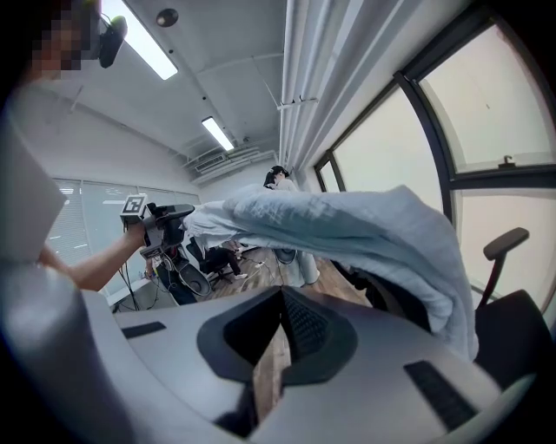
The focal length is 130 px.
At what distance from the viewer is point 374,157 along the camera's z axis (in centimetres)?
119.7

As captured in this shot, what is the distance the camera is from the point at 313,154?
2.135m

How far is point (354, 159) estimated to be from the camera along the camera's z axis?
1.559m

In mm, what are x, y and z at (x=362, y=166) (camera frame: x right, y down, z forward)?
(1059, -721, 1466)

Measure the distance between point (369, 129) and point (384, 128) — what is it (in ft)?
0.715

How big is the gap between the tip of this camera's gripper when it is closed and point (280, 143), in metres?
2.149

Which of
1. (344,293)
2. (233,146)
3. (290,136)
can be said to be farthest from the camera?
(233,146)

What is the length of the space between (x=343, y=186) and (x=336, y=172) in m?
0.280

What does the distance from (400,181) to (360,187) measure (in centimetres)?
71.5

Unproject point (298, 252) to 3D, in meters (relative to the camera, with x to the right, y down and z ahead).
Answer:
(0.205, 0.364, 1.521)

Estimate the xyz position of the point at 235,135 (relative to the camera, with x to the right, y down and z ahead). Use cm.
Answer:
(-117.9, -225.8, 294.0)

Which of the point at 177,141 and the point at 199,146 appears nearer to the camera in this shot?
the point at 177,141

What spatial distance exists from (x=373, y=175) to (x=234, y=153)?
11.437ft

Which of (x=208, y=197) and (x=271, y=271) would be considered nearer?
(x=271, y=271)

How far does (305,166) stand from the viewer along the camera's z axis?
2.785m

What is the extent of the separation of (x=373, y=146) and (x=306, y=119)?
84.5cm

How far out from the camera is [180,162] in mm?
2998

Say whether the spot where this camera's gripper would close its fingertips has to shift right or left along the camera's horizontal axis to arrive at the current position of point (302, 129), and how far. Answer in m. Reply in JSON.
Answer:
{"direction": "right", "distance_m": 0.301}

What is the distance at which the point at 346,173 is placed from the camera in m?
1.900

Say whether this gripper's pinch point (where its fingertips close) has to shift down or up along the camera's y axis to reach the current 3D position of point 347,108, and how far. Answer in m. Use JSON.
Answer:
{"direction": "up", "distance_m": 1.138}

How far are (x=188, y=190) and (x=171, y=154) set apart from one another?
1108 millimetres

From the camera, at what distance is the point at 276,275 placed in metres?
2.113

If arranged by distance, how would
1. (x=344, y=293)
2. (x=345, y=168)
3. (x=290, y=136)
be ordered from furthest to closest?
(x=345, y=168), (x=290, y=136), (x=344, y=293)

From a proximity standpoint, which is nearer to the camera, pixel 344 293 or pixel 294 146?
pixel 344 293

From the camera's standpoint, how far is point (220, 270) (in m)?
2.613

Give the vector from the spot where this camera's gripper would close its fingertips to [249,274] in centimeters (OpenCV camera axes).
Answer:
(-61.4, 98.2, 233.8)

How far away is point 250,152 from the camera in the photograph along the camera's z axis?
3.468 m
